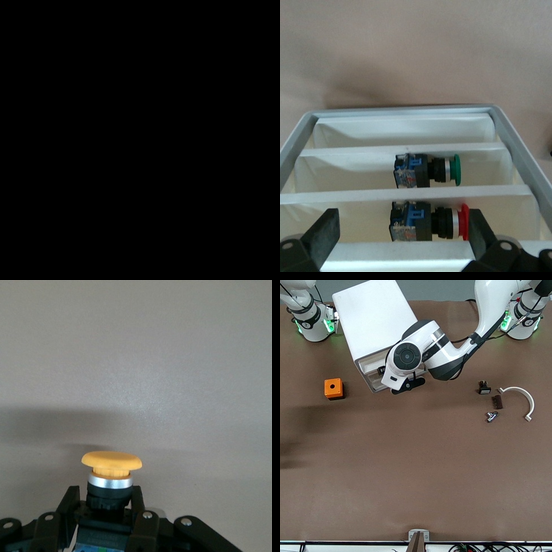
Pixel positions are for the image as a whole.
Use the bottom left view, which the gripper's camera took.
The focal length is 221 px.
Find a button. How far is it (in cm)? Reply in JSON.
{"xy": [111, 461], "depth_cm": 13.5}
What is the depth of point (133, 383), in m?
0.211
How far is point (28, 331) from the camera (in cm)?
20.3
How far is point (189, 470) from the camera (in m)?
0.218
